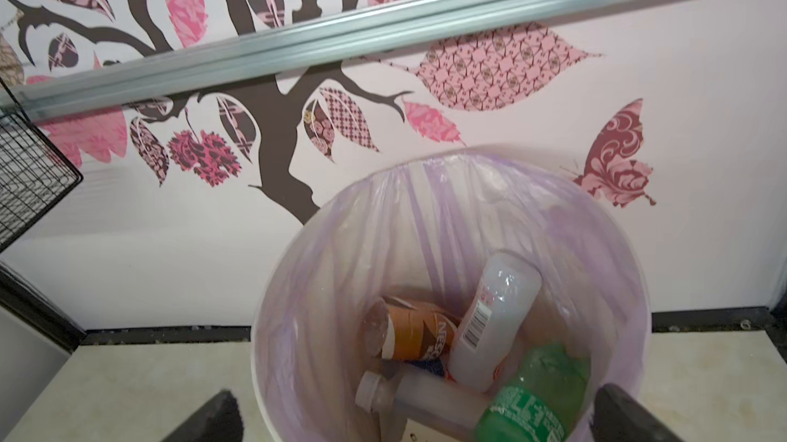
Q1. If you had to nudge the green bottle @ column 529, row 419 out of the gripper's reach, which direction, right or left, in the camera frame would you nudge it?
A1. Right

Q2. Would at least one of these be false in the camera view: 'the green bottle @ column 529, row 419 is left of the gripper', 'the gripper is right of the green bottle @ column 529, row 419'?
A2. Yes

